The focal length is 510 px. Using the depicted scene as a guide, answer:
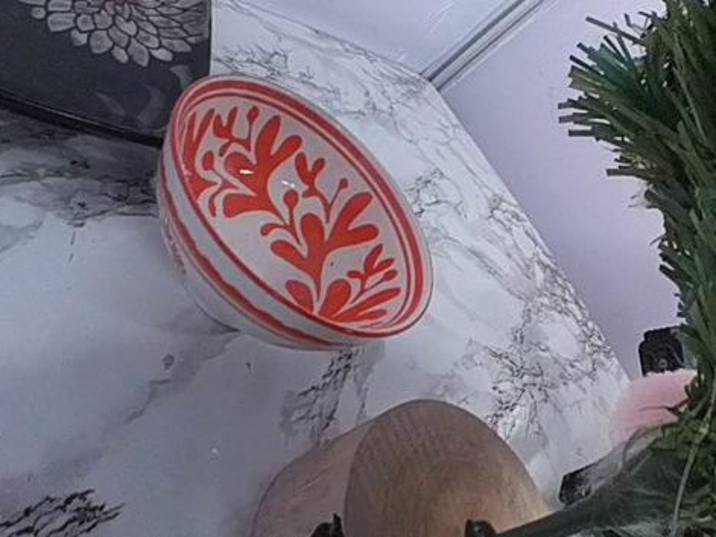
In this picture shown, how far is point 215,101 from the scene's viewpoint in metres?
0.179

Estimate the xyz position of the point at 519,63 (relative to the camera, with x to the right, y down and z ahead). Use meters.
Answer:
(0.224, -0.292, 0.662)

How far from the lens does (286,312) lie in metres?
0.138

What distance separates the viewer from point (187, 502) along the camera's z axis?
0.141m

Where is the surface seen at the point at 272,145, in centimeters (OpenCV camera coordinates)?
(-3.7, -5.3, 21.6)

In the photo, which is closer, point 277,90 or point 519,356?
point 277,90

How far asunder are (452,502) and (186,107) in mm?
150

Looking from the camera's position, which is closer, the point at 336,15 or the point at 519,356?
the point at 519,356

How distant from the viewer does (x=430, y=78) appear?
0.714 meters

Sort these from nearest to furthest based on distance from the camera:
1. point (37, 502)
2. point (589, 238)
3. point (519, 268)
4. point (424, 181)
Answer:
point (37, 502), point (424, 181), point (519, 268), point (589, 238)

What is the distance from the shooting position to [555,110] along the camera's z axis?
2.100 feet

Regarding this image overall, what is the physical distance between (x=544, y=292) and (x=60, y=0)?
0.464m

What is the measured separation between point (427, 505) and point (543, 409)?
230 millimetres

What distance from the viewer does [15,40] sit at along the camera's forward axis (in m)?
0.177

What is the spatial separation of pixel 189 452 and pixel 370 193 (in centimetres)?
13.2

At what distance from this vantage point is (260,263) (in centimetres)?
20.9

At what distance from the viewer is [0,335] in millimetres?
128

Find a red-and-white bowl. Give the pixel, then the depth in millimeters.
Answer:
(291, 213), 227 millimeters
